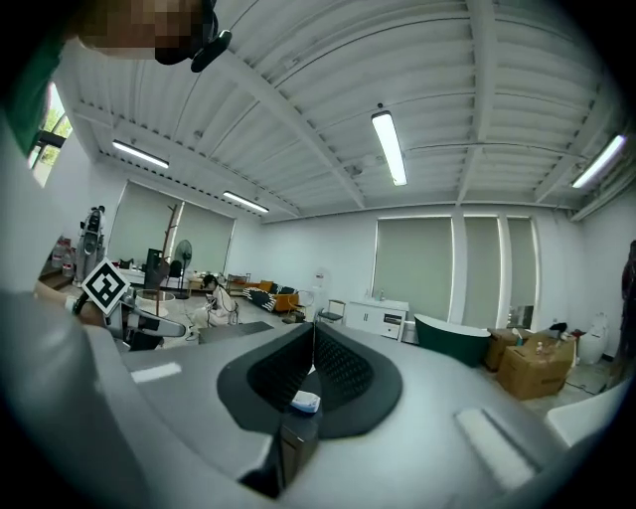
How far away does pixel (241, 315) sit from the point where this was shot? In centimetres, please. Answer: 279.6 cm.
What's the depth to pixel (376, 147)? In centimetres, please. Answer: 166.9 cm.
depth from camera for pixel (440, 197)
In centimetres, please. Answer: 217.5 cm.
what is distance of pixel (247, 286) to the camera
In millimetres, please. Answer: 4165 mm.
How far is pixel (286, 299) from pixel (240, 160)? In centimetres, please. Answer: 301.3 cm.
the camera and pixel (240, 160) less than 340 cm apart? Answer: Yes.
